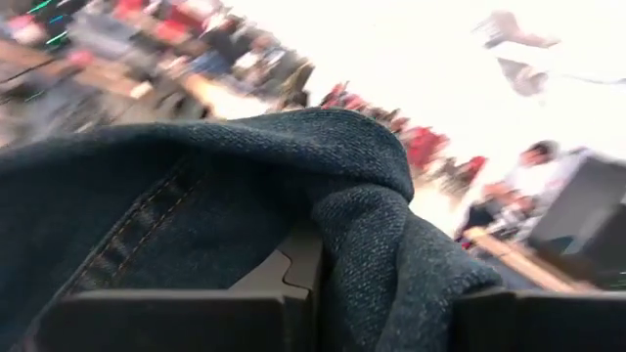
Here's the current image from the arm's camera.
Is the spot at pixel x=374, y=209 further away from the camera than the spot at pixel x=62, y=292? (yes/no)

no

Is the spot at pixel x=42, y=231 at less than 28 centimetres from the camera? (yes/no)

yes

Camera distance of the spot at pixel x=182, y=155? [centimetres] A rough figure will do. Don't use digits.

thirteen centimetres

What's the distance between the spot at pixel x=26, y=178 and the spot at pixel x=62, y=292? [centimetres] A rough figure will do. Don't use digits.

four centimetres

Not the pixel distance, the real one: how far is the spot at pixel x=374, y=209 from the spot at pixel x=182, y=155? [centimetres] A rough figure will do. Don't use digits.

eight centimetres

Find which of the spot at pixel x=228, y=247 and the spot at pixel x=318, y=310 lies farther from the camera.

the spot at pixel x=228, y=247

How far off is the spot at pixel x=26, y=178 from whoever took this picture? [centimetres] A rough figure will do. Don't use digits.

twelve centimetres

